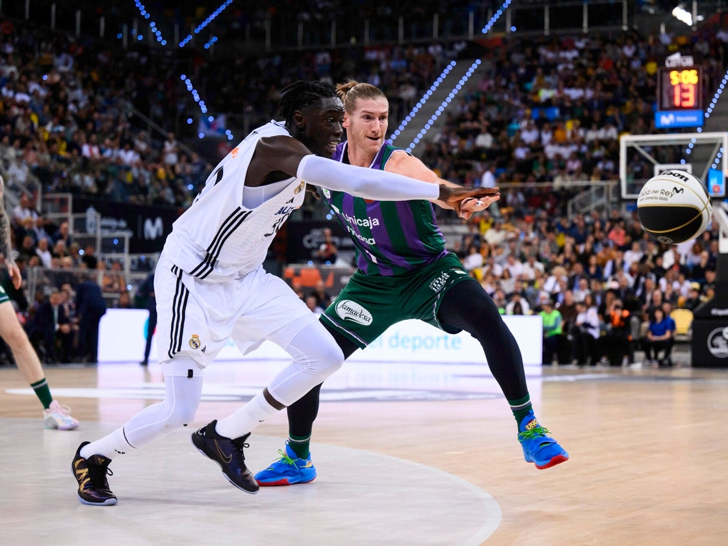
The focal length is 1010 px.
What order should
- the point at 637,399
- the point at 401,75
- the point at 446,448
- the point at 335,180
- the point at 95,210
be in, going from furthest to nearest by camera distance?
the point at 401,75 > the point at 95,210 > the point at 637,399 > the point at 446,448 > the point at 335,180

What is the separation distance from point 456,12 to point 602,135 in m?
7.44

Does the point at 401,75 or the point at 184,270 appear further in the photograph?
the point at 401,75

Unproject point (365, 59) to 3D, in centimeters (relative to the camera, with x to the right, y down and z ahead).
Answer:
(5, -676, 3194)

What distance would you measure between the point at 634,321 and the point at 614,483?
48.9 feet

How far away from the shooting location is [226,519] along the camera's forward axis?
4.28 meters

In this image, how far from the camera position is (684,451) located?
658 cm

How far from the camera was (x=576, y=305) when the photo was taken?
19927 millimetres

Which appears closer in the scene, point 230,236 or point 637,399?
point 230,236

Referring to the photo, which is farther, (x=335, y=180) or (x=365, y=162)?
(x=365, y=162)

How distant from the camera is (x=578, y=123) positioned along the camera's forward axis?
27258mm

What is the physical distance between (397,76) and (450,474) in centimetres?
2652

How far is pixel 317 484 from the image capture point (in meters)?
5.20

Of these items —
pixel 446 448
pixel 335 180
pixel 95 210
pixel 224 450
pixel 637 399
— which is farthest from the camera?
pixel 95 210

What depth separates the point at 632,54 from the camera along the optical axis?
28400 millimetres

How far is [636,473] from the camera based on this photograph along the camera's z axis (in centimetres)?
564

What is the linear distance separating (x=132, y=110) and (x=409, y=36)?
917 centimetres

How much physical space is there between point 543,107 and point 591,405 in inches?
759

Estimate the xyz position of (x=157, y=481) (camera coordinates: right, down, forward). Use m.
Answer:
(-1.06, 1.07, 5.19)

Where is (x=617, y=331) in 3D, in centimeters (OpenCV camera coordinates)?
(491, 114, 1954)

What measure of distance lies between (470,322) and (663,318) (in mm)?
14687

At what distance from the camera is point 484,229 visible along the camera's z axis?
23.5 meters

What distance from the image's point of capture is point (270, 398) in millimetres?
4898
